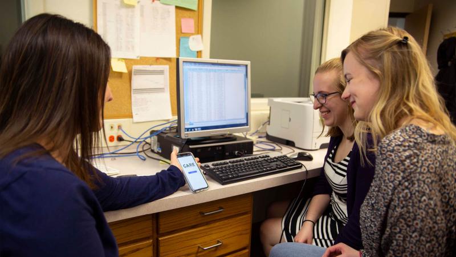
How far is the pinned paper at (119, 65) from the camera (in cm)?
165.5
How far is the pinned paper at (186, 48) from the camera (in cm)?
185.8
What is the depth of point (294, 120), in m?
1.805
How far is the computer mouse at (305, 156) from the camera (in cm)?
157.5
